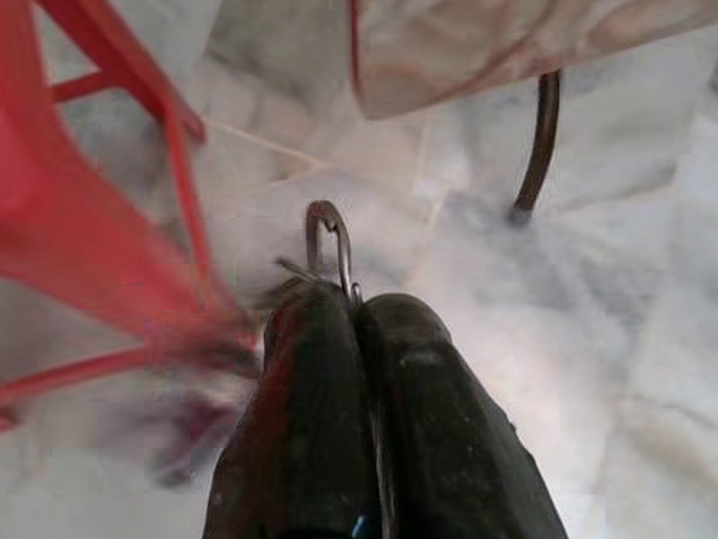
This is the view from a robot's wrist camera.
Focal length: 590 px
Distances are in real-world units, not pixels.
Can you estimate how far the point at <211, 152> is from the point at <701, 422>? 67.3 cm
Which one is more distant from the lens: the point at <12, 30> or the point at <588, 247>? The point at <588, 247>
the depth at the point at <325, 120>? 76.5 cm
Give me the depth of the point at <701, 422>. 68.2 cm
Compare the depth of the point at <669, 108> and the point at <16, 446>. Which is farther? The point at <669, 108>
